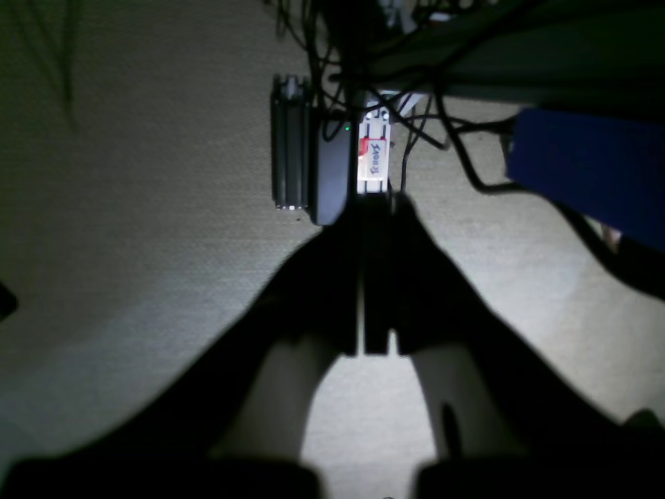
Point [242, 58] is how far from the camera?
It's about 0.531m away.

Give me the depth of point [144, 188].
About 0.588m.

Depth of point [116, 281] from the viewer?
0.641m, roughly.

